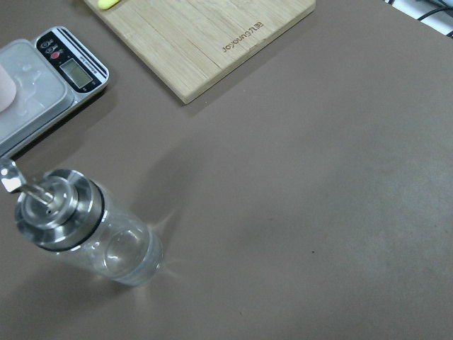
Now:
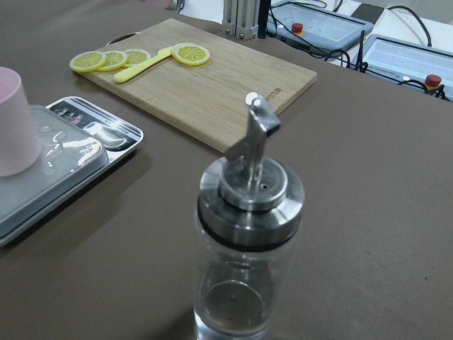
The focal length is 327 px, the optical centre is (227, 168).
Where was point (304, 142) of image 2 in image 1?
[266, 92]
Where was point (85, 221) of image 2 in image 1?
[54, 154]
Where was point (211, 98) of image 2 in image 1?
[185, 32]
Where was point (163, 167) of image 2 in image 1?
[124, 109]
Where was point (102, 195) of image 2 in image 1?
[70, 131]
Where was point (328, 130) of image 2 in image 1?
[297, 80]
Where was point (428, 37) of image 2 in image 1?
out of view
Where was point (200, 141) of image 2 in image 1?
[164, 83]
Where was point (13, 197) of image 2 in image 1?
out of view
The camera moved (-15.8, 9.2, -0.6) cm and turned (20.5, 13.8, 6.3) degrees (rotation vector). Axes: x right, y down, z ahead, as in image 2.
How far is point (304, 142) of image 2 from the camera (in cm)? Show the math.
In image 1: (266, 92)
Lens distortion: small
With the camera's turn undone = (266, 92) rotated by (-20.5, -13.8, -6.3) degrees = (184, 211)
Parallax in x = 184 - 304 = -120 px
Pixels from centre = 184 - 227 = -43 px
Depth = (focal length × move right - pixels from centre × move ahead) / parallax = (327 × (-15.8) - (-43) × (-0.6)) / (-120) = (-5166.6 - 25.8) / (-120) = -5192.4 / (-120) = 43.3 cm
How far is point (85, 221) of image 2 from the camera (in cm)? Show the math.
In image 1: (54, 154)
Lens distortion: small
With the camera's turn undone = (54, 154) rotated by (-20.5, -13.8, -6.3) degrees = (-76, 314)
Parallax in x = -76 - 85 = -161 px
Pixels from centre = -76 - 227 = -303 px
Depth = (focal length × move right - pixels from centre × move ahead) / parallax = (327 × (-15.8) - (-303) × (-0.6)) / (-161) = (-5166.6 - 181.8) / (-161) = -5348.4 / (-161) = 33.2 cm
